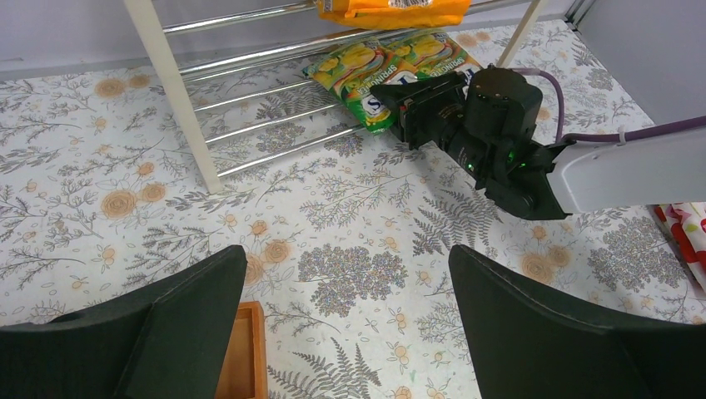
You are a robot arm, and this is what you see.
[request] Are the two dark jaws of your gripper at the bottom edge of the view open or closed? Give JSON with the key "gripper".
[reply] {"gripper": "open"}
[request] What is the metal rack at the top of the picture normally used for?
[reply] It is normally used for storing or displaying items.
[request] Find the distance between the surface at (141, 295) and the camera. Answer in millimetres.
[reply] Approx. 89 millimeters
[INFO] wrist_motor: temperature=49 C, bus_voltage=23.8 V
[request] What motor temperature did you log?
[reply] 49 C
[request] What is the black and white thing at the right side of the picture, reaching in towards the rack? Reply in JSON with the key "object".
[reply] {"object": "robot arm"}
